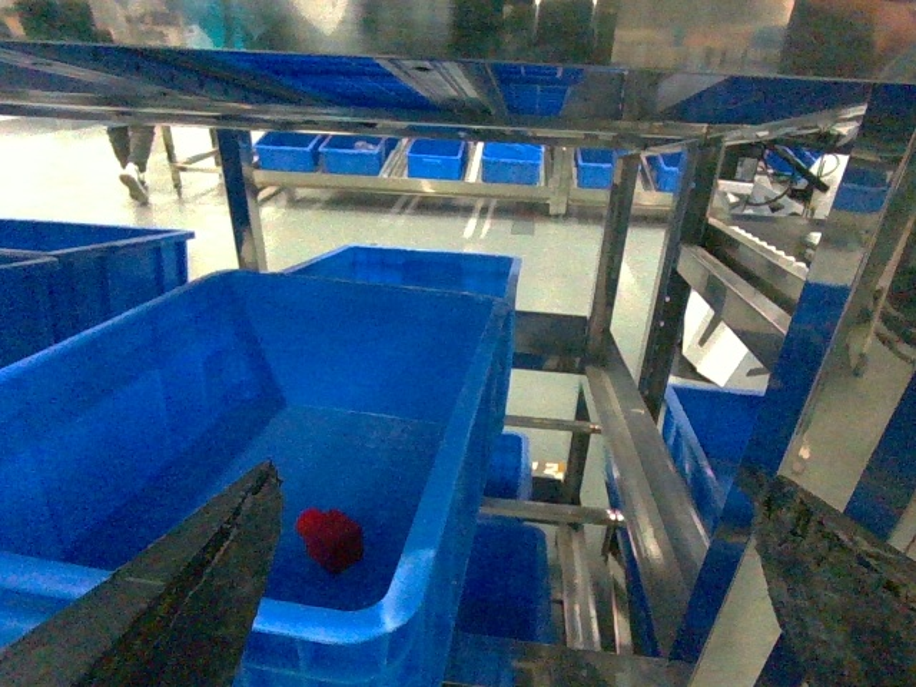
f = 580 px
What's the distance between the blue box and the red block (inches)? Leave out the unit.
6.3

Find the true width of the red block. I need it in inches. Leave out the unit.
1.7

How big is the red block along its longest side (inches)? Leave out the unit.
2.3

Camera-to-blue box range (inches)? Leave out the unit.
14.9

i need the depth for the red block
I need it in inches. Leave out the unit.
17.7

